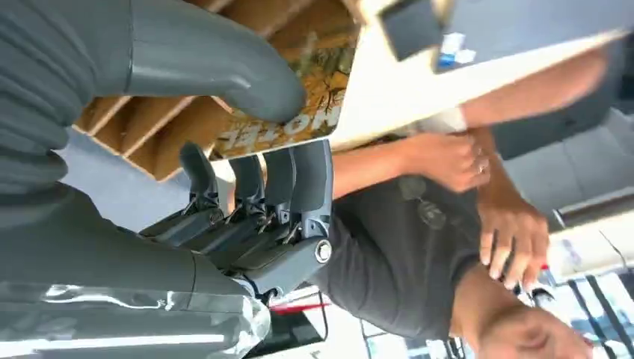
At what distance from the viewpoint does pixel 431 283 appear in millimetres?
609

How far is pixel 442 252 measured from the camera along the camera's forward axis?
0.627 metres

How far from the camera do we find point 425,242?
2.073 feet

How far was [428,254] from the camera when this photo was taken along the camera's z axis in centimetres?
62.4

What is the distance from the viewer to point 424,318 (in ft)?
1.968

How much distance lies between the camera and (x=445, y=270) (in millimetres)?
618

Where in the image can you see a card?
(299, 123)

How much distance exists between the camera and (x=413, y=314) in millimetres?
598

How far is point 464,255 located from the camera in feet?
2.048
